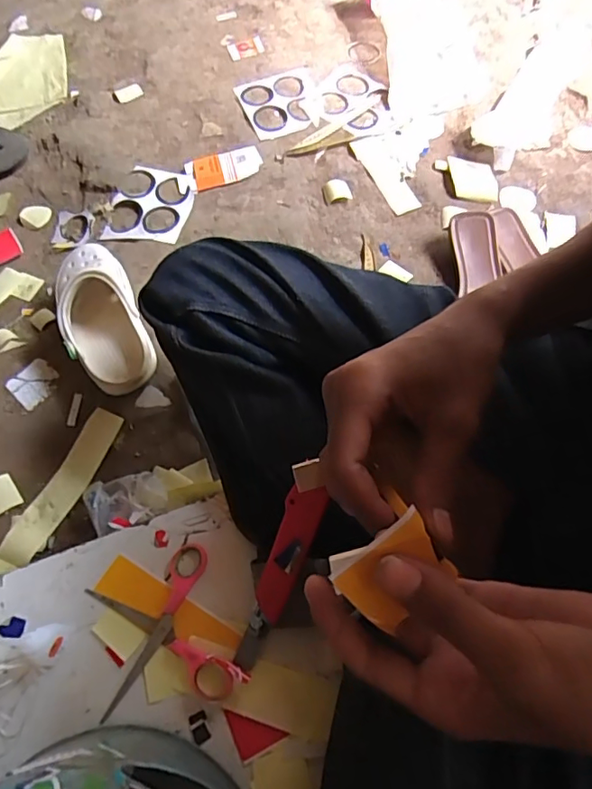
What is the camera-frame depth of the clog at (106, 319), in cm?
70.1
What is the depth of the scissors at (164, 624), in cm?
46.5
